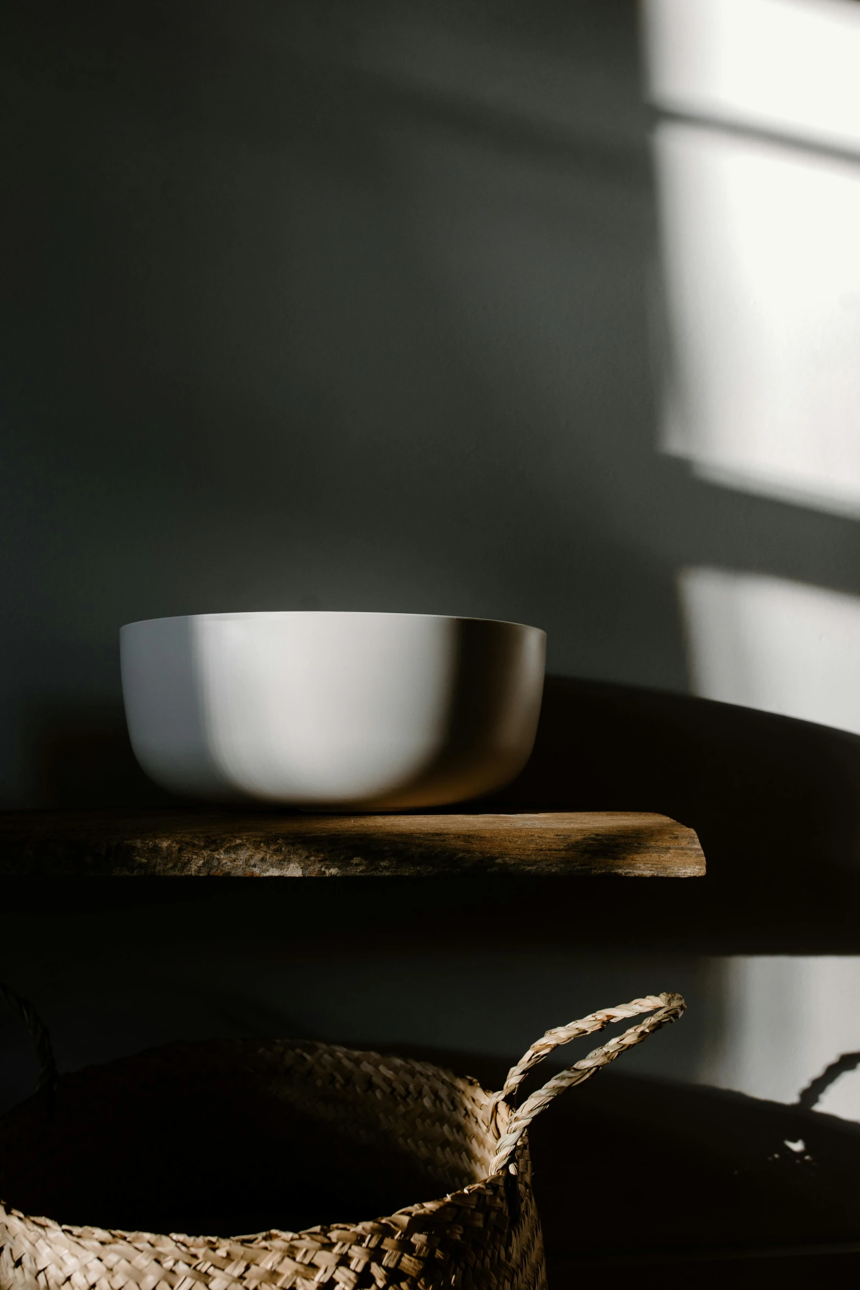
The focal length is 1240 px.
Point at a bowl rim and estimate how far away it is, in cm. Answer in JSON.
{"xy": [325, 613], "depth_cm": 71.9}
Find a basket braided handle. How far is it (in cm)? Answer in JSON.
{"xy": [583, 1067], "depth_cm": 68.4}
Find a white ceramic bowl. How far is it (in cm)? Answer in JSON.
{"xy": [333, 706], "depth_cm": 72.5}
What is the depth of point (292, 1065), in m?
0.869
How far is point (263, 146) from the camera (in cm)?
94.9
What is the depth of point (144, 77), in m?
0.936
